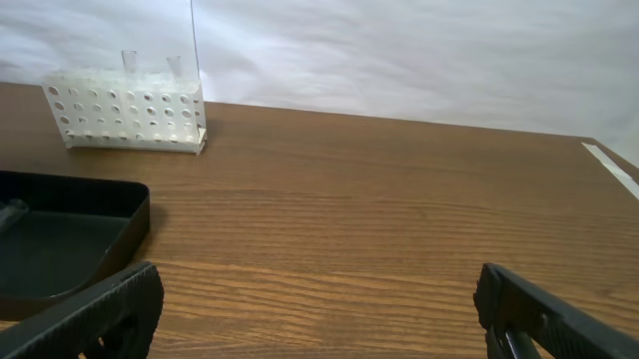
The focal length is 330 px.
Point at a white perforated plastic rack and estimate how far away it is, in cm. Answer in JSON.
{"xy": [130, 109], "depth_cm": 42.5}
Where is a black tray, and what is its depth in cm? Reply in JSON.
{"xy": [70, 243], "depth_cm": 30.7}
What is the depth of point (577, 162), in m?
0.565
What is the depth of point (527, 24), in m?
0.535
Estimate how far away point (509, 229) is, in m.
0.392
